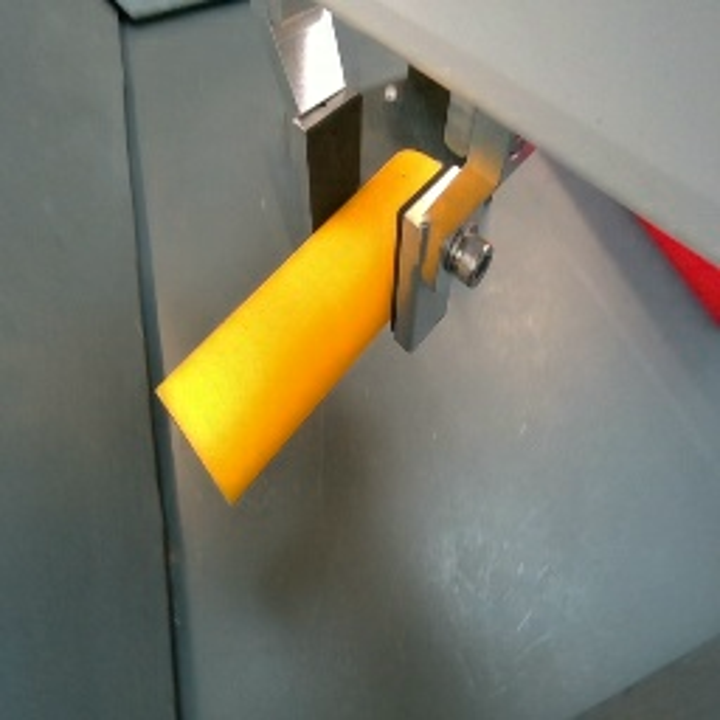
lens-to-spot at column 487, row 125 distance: 4.3 inches
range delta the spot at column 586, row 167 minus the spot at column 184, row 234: -8.9 inches
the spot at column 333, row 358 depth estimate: 5.4 inches
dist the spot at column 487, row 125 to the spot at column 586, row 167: 2.0 inches
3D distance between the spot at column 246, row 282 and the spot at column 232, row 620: 5.8 inches
